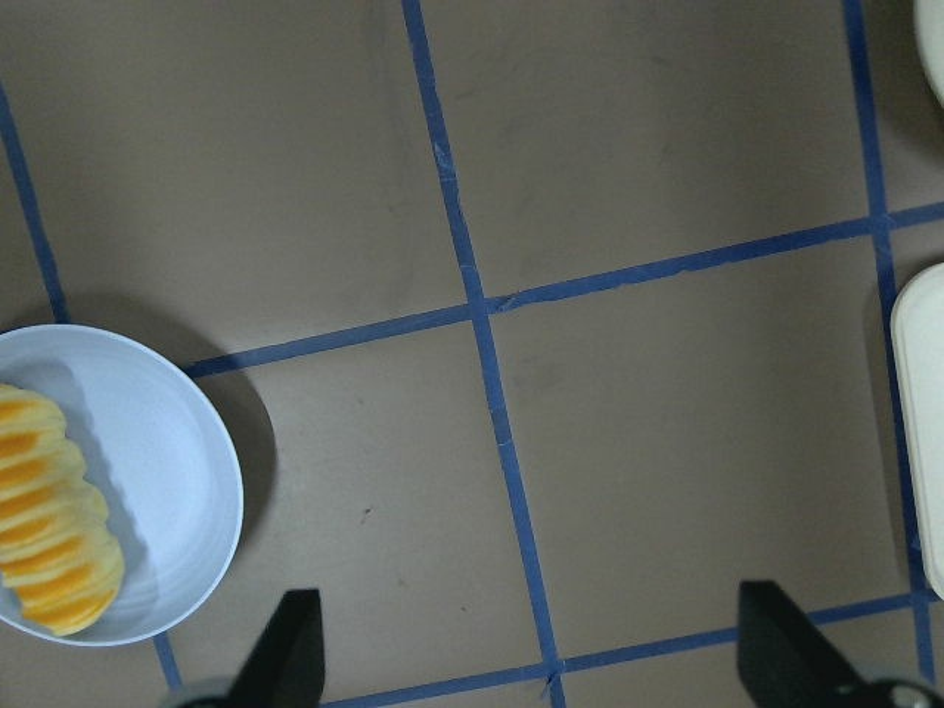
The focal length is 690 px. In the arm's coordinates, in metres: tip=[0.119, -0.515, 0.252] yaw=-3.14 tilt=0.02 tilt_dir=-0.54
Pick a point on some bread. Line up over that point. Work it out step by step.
Bread: pixel (61, 553)
Spot straight below the gripper: (504, 406)
Offset right in the image ≈ -0.256 m
Offset up in the image ≈ -0.075 m
Image right, in the arm's axes = (cos(yaw), sin(yaw)) = (cos(-3.14), sin(-3.14)) = (-1.000, -0.002)
Image up, in the arm's axes = (-sin(yaw), cos(yaw)) = (0.002, -1.000)
Move = offset right * image right + offset up * image up = -0.256 * (-1.000, -0.002) + (-0.075) * (0.002, -1.000) = (0.256, 0.076) m
Goal = tip + move = (0.119, -0.515) + (0.256, 0.076) = (0.375, -0.439) m
Distance to move = sqrt(0.256^2 + 0.076^2) = 0.267 m
Lined up already (within 0.02 m)? 0.267 >= 0.02, so no
